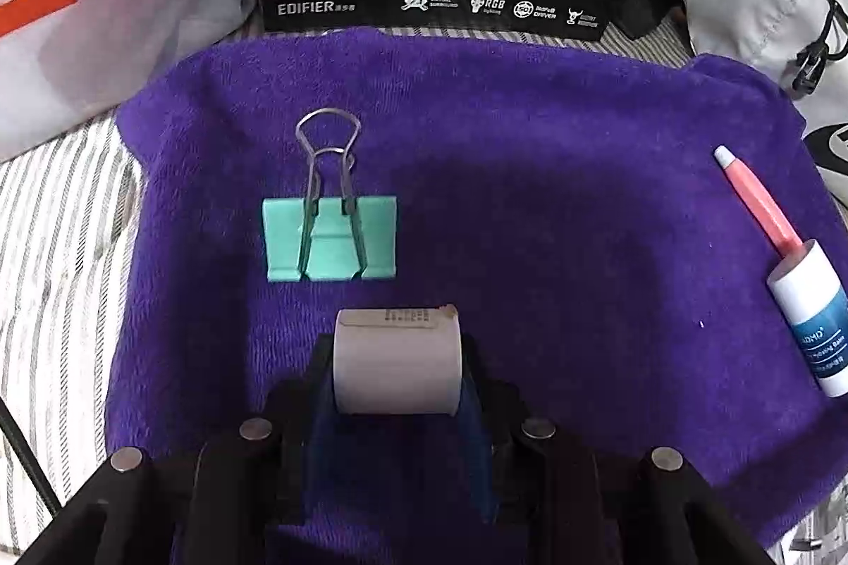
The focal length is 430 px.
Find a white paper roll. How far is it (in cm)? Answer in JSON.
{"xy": [395, 358], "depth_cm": 10.0}
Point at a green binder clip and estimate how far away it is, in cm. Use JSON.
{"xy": [317, 238], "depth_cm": 13.0}
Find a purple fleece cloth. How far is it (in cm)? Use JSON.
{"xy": [568, 206], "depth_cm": 16.3}
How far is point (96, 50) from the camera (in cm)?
12.9
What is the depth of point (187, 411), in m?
0.094
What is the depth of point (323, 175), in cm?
15.5
